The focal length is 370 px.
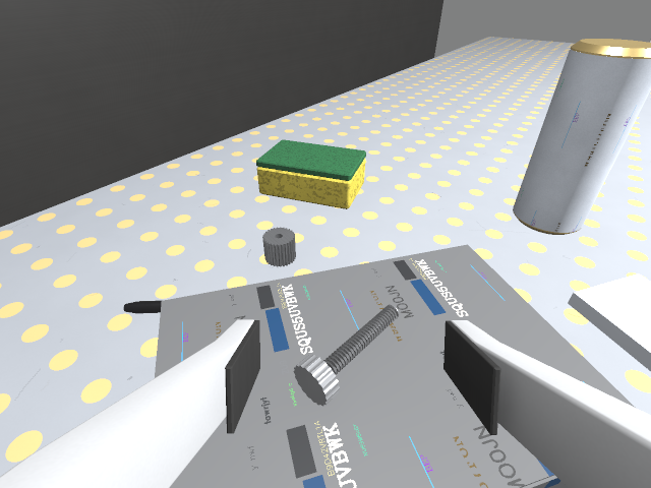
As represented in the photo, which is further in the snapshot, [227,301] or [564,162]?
[564,162]

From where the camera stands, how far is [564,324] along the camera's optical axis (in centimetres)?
21.8

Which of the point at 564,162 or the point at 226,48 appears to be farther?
the point at 226,48

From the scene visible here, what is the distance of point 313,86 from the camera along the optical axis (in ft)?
2.919

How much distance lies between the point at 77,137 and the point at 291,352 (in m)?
0.497

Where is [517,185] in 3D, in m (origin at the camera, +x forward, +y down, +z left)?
(0.366, -0.058, -0.192)

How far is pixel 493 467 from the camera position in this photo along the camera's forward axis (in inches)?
5.21

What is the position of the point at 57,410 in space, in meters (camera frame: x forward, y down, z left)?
(0.173, 0.078, 0.126)

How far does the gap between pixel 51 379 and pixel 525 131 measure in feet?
1.836

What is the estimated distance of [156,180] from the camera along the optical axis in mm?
368

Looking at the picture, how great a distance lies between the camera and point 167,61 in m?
0.566

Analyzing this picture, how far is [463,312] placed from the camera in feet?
0.635

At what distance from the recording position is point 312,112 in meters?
0.559

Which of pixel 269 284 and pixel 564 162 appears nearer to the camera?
pixel 269 284

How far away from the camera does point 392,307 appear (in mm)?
179

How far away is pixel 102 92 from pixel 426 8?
1.172m

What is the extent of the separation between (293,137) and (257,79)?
33.9 centimetres

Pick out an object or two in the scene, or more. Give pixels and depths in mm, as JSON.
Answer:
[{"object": "bolt", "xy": [321, 373], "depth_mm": 142}, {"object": "book", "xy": [382, 387], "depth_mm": 158}, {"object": "can", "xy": [583, 132], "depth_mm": 247}, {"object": "sponge", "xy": [311, 173], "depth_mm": 314}, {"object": "tile", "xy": [620, 313], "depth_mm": 213}, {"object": "gear", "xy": [279, 246], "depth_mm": 249}]
